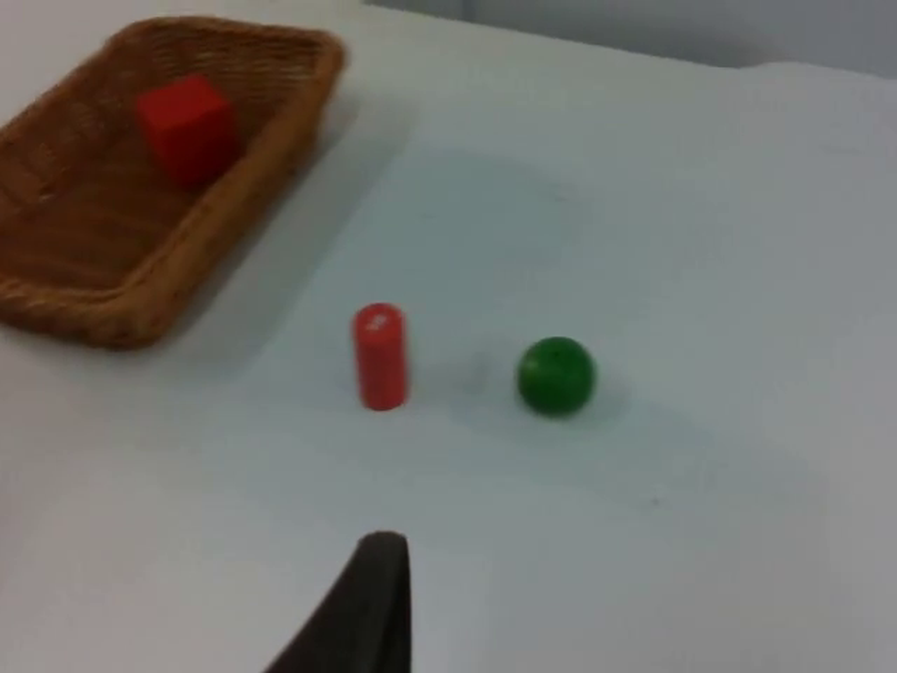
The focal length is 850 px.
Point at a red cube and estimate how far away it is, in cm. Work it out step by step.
Pixel: (188, 122)
Endpoints: (150, 148), (232, 115)
Apparent size = √((232 − 150)² + (148 − 115)²) = 88 px
Actual size ≈ 5.9 cm
Distance from the camera = focal length × actual size ÷ apparent size = 850 × 5.9 ÷ 88 = 57.0 cm
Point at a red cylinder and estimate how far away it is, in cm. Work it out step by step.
Pixel: (379, 325)
Endpoints: (356, 358), (405, 355)
Apparent size = √((405 − 356)² + (358 − 355)²) = 49 px
Actual size ≈ 2.6 cm
Distance from the camera = focal length × actual size ÷ apparent size = 850 × 2.6 ÷ 49 = 45.1 cm
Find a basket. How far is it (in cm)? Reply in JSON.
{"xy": [107, 246], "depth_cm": 56.2}
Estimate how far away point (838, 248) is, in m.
0.550
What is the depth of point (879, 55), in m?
0.679
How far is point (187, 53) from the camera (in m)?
0.664
